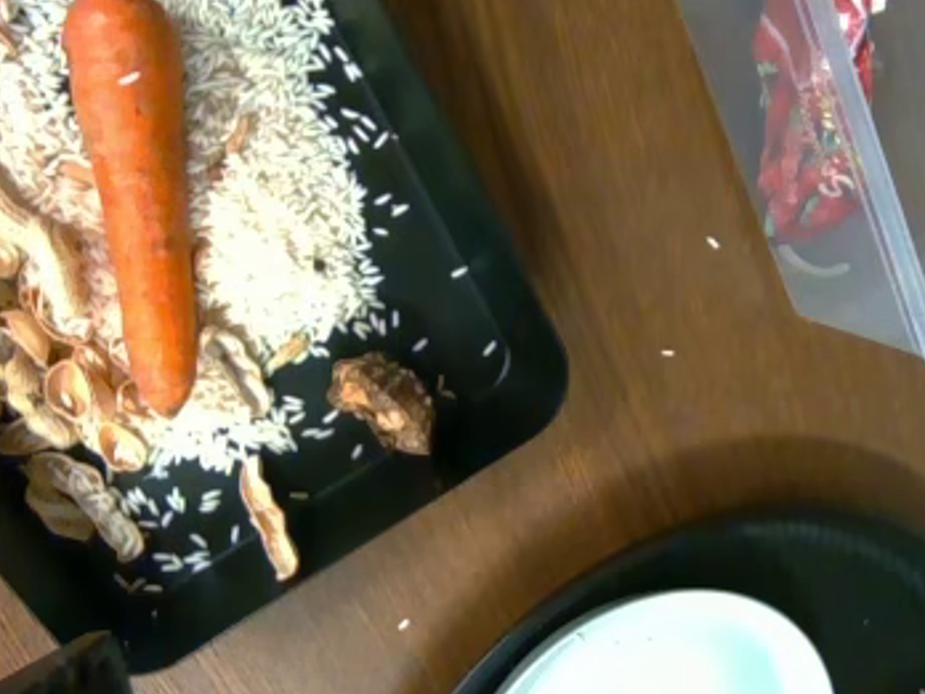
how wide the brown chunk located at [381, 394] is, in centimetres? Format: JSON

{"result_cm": 2.4}

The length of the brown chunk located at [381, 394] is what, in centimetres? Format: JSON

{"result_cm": 4.1}

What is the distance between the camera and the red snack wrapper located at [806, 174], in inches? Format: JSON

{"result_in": 12.2}

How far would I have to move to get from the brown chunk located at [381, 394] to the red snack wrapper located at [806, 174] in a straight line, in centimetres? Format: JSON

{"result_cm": 17.2}

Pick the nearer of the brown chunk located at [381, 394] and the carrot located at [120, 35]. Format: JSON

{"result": "carrot"}

